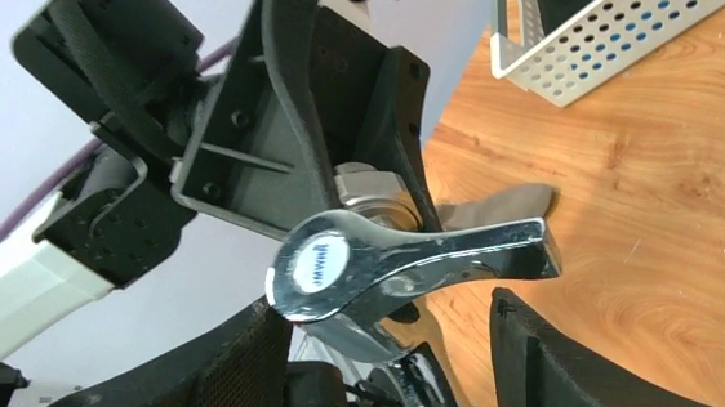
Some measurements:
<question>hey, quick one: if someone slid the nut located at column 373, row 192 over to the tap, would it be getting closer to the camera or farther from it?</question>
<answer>closer</answer>
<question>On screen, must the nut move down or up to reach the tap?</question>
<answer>down</answer>
